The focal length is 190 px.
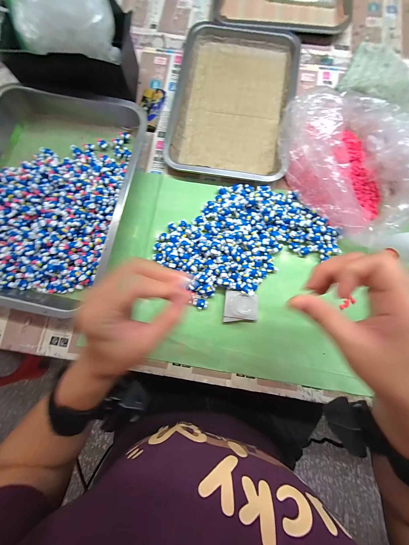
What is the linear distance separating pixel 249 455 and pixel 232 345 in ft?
0.400

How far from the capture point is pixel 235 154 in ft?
1.115

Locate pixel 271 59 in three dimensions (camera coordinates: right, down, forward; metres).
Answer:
(0.129, -0.408, 0.366)

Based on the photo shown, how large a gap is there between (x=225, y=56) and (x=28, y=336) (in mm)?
612

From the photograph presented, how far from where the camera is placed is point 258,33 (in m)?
0.371

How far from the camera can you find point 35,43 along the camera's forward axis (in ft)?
0.847

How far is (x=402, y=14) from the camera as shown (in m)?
0.382

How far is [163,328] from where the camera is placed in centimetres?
16.2

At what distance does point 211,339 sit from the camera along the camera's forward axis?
28.6cm

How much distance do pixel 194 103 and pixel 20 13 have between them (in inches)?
9.75

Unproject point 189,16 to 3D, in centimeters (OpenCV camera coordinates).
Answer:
(-3.1, -52.3, 39.1)

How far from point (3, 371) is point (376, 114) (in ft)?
6.031

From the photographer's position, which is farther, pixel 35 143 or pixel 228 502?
pixel 35 143

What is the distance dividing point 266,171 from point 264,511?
0.411 meters

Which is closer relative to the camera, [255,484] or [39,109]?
[255,484]

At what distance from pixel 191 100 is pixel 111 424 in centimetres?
53.5

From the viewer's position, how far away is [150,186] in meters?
0.328

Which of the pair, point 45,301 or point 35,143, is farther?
point 35,143

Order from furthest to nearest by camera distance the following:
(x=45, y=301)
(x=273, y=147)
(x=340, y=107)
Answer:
(x=273, y=147)
(x=45, y=301)
(x=340, y=107)

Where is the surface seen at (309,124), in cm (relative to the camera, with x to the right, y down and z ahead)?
(13.9, -19.6, 25.3)

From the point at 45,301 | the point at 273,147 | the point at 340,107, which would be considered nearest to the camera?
the point at 340,107

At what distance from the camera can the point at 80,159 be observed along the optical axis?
1.073ft

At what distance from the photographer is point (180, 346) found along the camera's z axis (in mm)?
286
